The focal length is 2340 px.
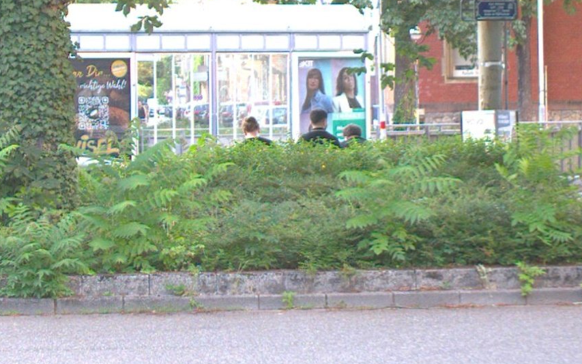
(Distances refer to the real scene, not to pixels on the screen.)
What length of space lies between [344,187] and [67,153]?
98.0 inches

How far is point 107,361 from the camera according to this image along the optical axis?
13.6 metres

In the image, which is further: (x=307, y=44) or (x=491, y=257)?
(x=307, y=44)

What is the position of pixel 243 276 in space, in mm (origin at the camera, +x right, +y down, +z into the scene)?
(-355, 705, 17646)

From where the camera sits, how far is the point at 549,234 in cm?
1816

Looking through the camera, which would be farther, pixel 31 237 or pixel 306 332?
pixel 31 237

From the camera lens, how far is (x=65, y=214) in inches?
761

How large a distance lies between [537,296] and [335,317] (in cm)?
187

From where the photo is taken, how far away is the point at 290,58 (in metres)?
35.5

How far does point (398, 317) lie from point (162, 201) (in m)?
2.24

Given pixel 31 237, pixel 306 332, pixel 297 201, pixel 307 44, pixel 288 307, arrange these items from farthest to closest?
1. pixel 307 44
2. pixel 297 201
3. pixel 31 237
4. pixel 288 307
5. pixel 306 332

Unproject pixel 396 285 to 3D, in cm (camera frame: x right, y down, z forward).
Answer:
(79, 78, 1777)

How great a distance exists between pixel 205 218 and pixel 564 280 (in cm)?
346

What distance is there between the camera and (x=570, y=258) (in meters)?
18.1

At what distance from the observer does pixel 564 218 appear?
18.1 metres

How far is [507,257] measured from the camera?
18127 mm

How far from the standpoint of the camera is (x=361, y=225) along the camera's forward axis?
18.2 metres

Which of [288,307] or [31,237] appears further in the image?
[31,237]

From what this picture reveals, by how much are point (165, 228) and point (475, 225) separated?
97.9 inches

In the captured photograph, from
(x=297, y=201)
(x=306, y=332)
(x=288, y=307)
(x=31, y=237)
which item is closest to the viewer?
(x=306, y=332)

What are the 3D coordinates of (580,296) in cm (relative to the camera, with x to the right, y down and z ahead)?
(219, 86, 1778)

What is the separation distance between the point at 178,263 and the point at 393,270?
65.0 inches

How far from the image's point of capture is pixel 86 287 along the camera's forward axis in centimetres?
1746
